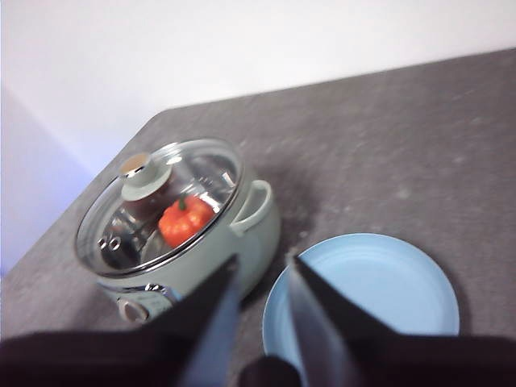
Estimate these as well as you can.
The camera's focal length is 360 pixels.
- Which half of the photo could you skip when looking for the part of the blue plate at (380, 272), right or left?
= left
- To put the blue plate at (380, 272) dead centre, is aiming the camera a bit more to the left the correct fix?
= no
